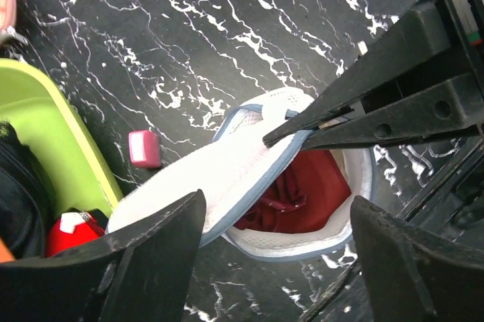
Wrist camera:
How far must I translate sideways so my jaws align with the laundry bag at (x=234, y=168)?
2.4 centimeters left

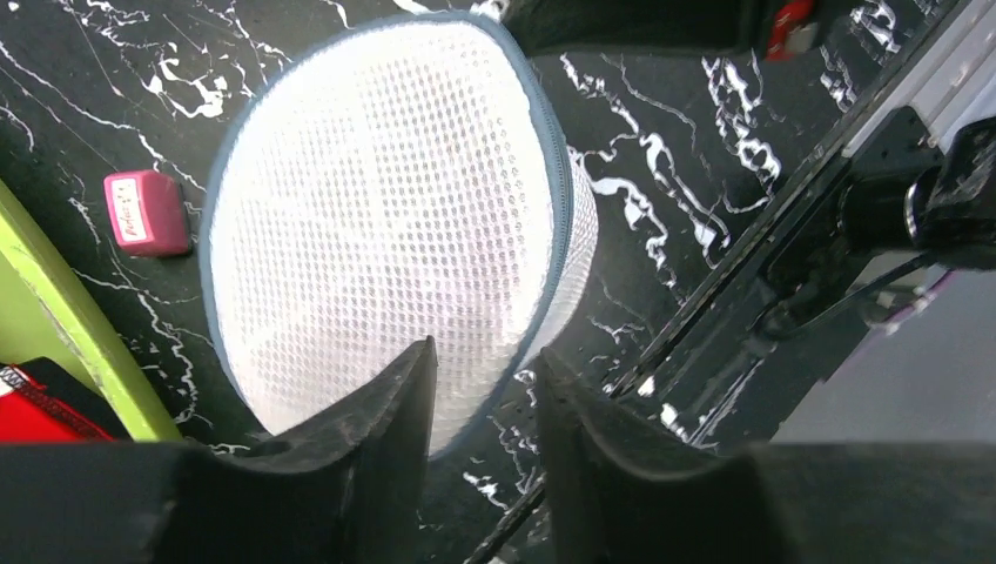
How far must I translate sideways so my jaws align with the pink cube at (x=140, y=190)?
16.5 centimeters left

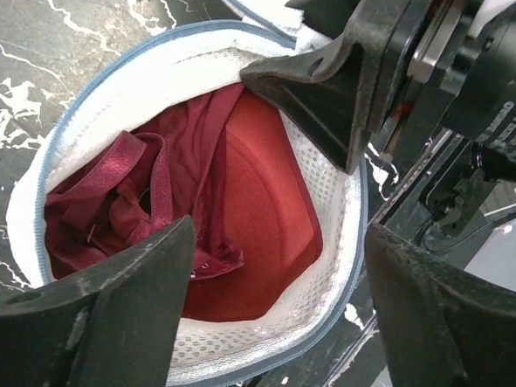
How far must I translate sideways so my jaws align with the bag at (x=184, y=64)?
4.5 centimeters left

